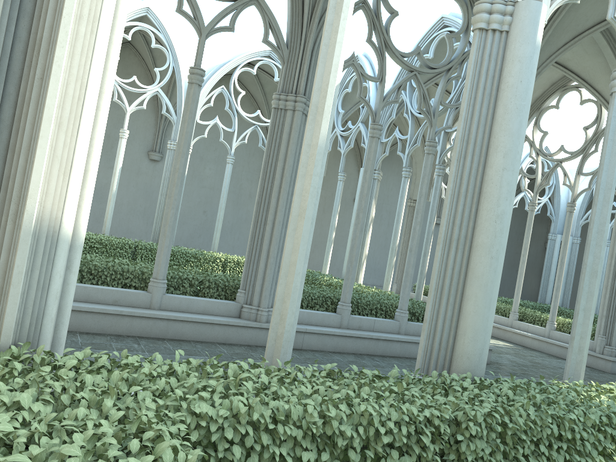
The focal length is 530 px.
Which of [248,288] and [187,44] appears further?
[187,44]

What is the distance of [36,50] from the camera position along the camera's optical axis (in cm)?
295

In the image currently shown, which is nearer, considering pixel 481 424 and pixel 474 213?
pixel 481 424

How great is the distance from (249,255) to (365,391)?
5.58 meters

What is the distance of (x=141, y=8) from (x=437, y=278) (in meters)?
14.3

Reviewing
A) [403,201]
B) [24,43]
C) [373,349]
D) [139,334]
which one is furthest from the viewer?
[403,201]

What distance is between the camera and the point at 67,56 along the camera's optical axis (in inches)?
116

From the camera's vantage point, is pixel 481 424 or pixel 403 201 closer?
pixel 481 424

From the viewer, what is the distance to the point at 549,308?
22.7 metres

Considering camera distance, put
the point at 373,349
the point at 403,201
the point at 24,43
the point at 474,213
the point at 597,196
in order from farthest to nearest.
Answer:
1. the point at 403,201
2. the point at 373,349
3. the point at 597,196
4. the point at 474,213
5. the point at 24,43

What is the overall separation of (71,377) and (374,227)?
2244 centimetres

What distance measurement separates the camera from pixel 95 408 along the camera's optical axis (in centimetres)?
240

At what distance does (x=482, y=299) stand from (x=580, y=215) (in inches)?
867

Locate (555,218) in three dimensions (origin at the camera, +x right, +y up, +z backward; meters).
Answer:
(11.12, 0.58, -23.96)

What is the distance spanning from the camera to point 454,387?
12.4 feet

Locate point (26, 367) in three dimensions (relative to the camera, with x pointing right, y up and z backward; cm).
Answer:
(-146, -70, -276)

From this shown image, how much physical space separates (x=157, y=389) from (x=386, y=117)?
12914mm

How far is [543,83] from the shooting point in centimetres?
1551

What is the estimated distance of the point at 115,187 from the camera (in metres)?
15.7

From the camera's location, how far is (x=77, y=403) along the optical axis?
8.03 ft

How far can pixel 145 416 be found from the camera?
229 cm

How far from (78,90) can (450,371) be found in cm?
351

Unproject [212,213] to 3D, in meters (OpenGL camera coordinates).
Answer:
(-3.83, 0.68, -21.30)
